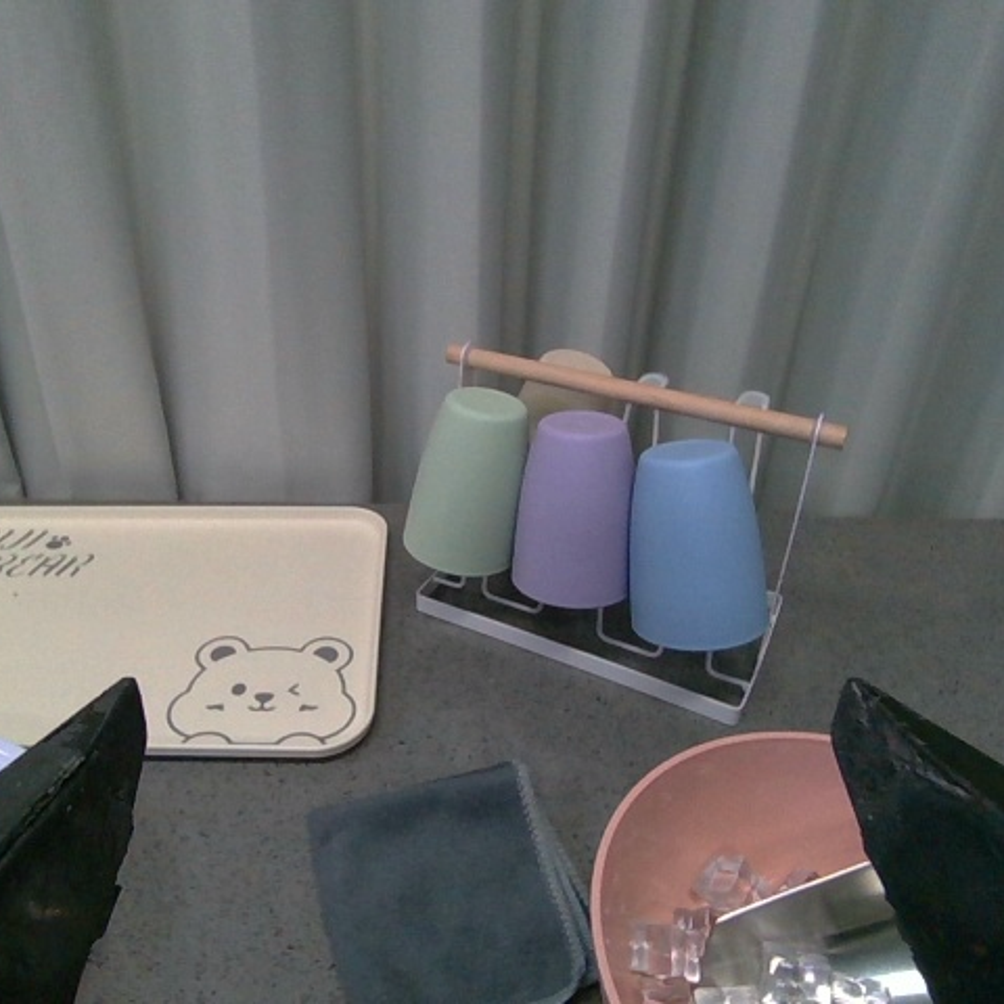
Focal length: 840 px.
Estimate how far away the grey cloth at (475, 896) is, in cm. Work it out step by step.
True span: about 12.1 cm
Endpoints: (329, 933), (572, 872)
Span in the image = sqrt((572 - 329)^2 + (933 - 872)^2) = 251 px
Depth = focal length * true span / span in the image = 840 * 12.1 / 251 = 40.5 cm
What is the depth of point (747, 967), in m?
0.330
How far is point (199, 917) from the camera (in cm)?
40.1
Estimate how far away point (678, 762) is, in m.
0.352
